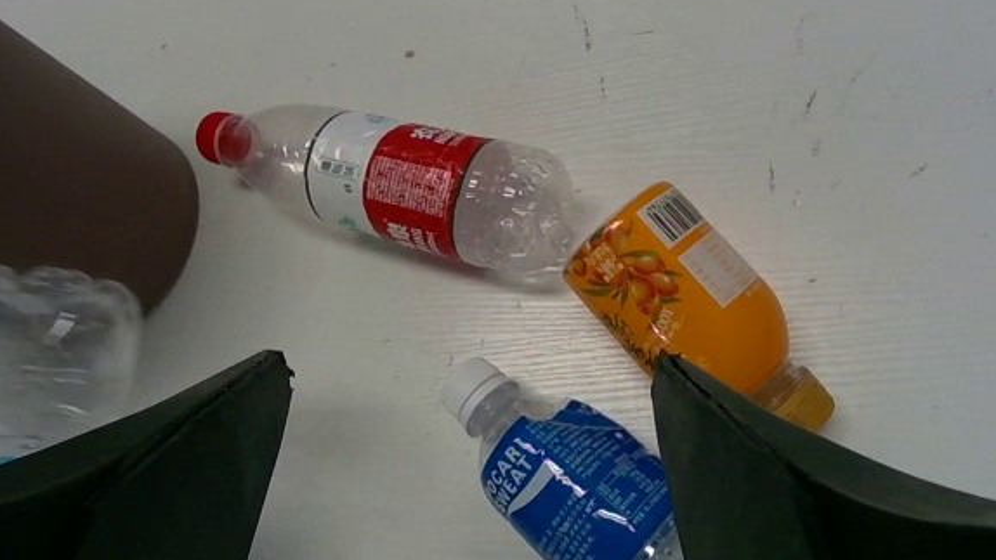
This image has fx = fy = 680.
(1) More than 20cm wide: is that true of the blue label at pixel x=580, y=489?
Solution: No
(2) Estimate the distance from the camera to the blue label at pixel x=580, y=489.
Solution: Approx. 26.0cm
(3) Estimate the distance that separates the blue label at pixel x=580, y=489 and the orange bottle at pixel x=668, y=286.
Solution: Approx. 8.5cm
